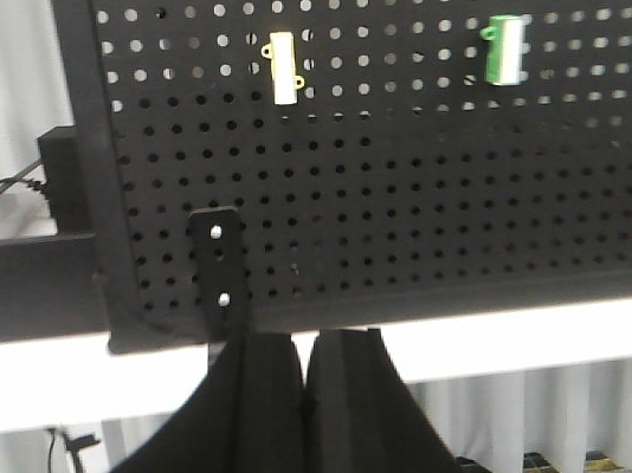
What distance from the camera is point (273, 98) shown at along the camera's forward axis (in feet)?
1.107

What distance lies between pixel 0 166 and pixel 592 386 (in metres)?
1.305

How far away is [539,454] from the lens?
1426 mm

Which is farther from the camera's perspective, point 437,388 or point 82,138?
point 437,388

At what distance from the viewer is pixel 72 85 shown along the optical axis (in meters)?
0.321

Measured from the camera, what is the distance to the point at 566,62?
13.87 inches

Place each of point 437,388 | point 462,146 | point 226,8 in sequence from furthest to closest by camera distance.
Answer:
point 437,388
point 462,146
point 226,8

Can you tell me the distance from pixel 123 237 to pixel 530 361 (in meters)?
0.273

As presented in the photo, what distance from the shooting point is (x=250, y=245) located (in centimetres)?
36.7

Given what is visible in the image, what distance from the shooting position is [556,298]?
410 mm

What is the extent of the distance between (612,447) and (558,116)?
1.299m

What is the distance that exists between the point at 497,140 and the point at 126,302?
9.98 inches

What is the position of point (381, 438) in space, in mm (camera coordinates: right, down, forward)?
(9, 28, 81)

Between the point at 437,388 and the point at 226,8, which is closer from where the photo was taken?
the point at 226,8

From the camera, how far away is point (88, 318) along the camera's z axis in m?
0.403

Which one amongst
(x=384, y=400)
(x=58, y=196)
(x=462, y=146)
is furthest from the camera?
(x=58, y=196)

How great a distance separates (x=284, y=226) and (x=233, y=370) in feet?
0.888

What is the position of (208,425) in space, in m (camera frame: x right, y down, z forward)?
(-0.015, 0.026, 0.080)

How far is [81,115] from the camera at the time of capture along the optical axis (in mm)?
327

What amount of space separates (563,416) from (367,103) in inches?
47.62

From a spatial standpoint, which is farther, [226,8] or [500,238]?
[500,238]

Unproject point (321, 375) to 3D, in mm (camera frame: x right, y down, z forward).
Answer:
(1, 23, 96)

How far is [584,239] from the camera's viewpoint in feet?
1.300
